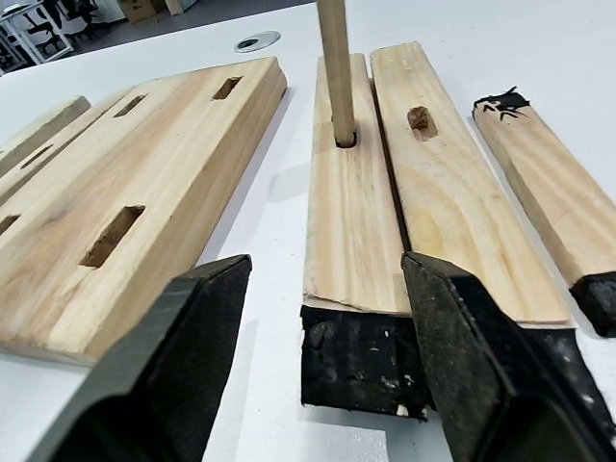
What's the distance from my viewpoint to the spot at pixel (594,232) in centimeters? -> about 10.7 cm
The spot at pixel (340,138) — depth in centimeters? -> about 15.5 cm
Which is farther from the spot the photo was taken from, the spot at pixel (507,113) or the spot at pixel (190,331)? -> the spot at pixel (507,113)
I'm checking: the spot at pixel (190,252) further than 8 cm from the camera? -> yep
Give the depth of the spot at pixel (361,316) relative to the camera. Give it in centimeters. -> about 10.0 cm
